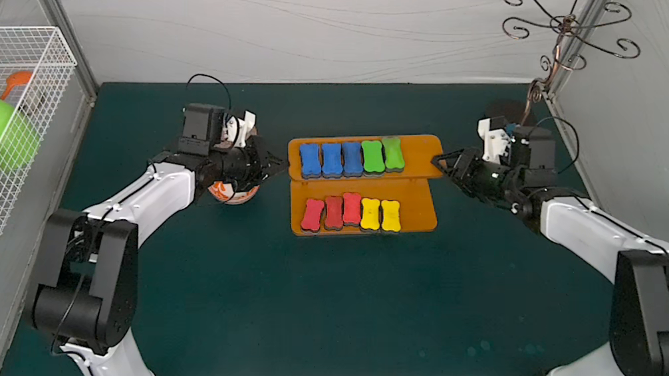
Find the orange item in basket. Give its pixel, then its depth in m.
(15, 79), 0.783 m
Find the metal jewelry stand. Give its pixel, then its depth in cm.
(568, 33), 89.9 cm
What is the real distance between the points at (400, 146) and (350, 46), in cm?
37.5
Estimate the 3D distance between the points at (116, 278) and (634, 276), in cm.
50.7
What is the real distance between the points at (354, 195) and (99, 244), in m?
0.584
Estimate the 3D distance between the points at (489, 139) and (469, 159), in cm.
7.5
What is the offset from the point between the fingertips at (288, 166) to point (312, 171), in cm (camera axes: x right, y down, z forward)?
4.4, 0.8, -2.8
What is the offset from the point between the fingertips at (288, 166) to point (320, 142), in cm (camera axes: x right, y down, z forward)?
6.0, -4.5, 0.8
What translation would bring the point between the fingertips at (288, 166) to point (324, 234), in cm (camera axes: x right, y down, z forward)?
7.0, 14.0, 6.5
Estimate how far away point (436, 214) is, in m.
0.996
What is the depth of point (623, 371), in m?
0.490
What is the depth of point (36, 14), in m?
1.030
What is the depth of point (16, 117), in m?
0.655
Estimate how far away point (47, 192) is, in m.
1.073
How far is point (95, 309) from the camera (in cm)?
47.8
